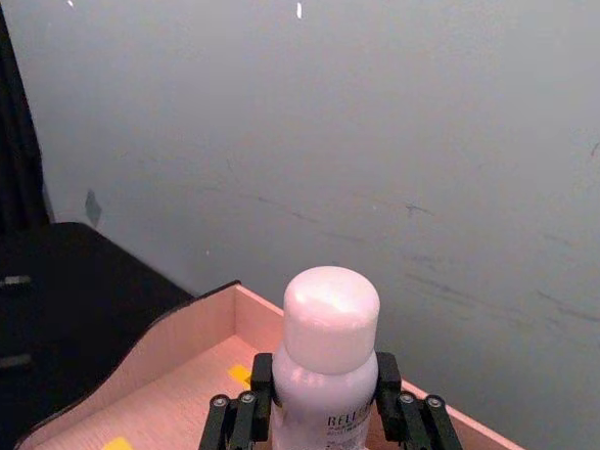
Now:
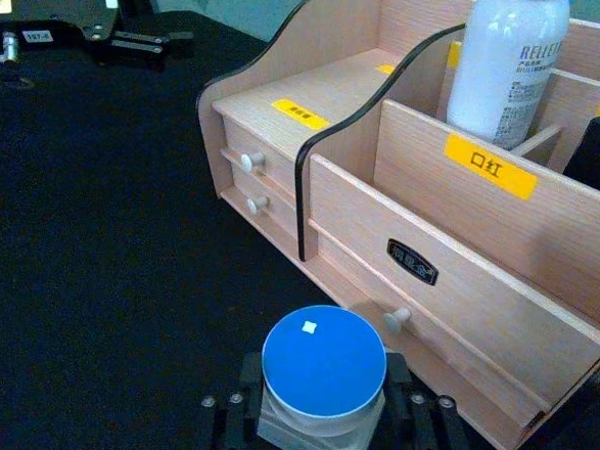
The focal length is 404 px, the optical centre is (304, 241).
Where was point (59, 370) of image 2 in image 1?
out of view
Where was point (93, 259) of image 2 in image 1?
out of view
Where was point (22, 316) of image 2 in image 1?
out of view
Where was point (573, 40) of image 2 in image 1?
hidden
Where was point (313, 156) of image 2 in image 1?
out of view
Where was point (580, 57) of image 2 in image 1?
hidden
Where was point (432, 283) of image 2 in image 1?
out of view
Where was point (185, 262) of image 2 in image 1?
out of view
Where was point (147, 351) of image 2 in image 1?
out of view
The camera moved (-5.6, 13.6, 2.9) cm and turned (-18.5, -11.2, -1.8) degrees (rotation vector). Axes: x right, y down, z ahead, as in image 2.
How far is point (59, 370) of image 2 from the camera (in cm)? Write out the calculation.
Match in image 1: out of view, so can't triangulate
Depth by eye ≈ 23.5 cm
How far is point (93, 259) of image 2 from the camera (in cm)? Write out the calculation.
Match in image 1: out of view, so can't triangulate
Depth by eye ≈ 29.8 cm
